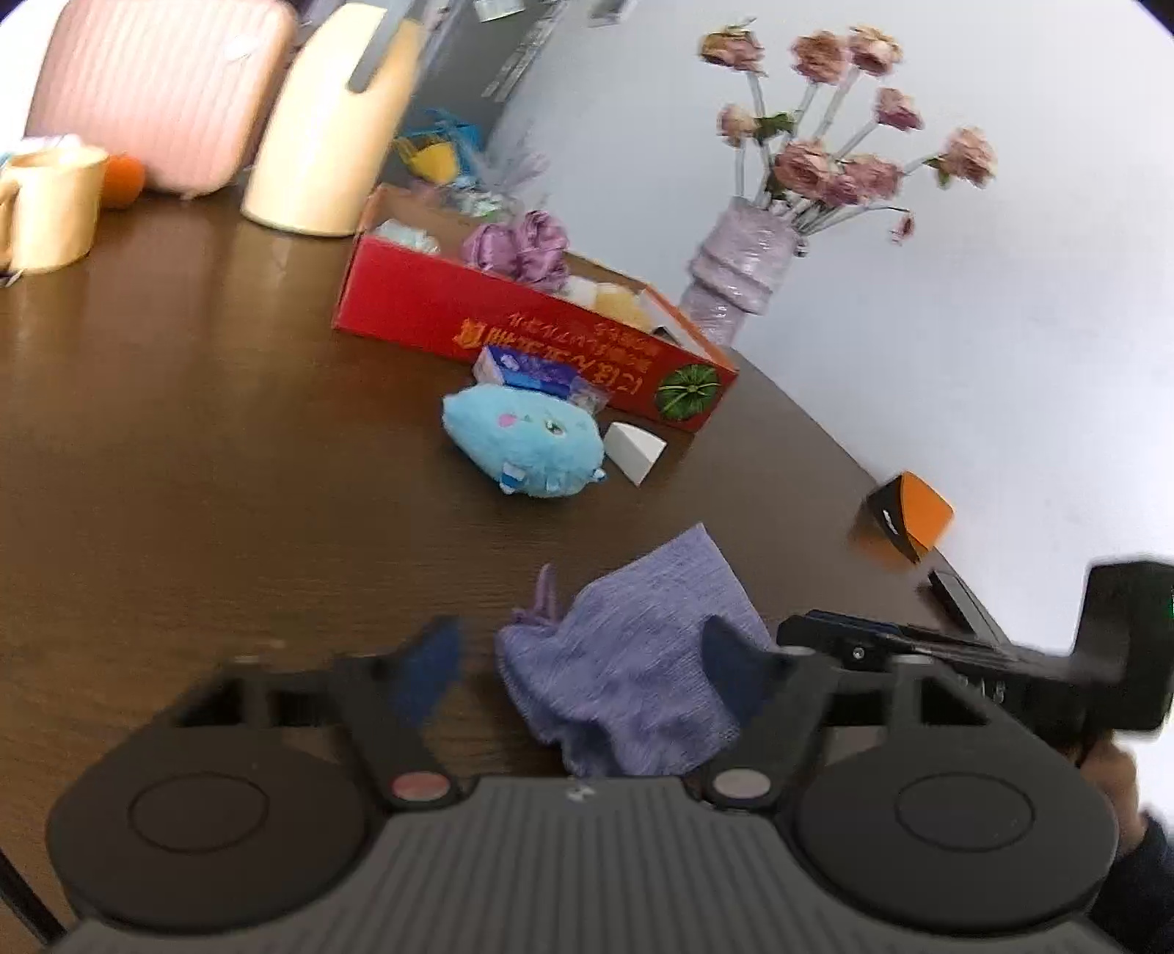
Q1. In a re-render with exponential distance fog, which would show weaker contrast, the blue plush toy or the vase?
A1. the vase

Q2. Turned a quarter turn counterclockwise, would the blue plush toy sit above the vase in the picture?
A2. no

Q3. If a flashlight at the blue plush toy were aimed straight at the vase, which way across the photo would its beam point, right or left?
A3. right

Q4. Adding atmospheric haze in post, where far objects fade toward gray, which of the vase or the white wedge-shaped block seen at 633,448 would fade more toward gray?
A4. the vase

